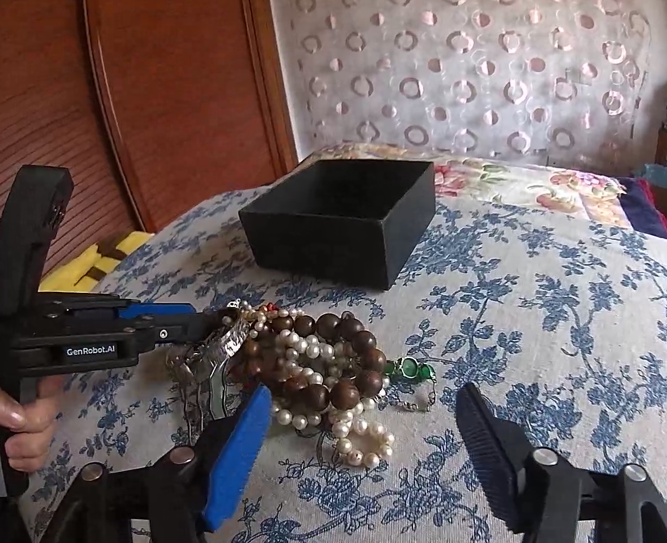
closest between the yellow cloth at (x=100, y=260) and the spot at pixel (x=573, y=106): the yellow cloth at (x=100, y=260)
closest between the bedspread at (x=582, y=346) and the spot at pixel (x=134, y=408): the bedspread at (x=582, y=346)
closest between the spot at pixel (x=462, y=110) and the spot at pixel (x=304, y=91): the spot at pixel (x=462, y=110)
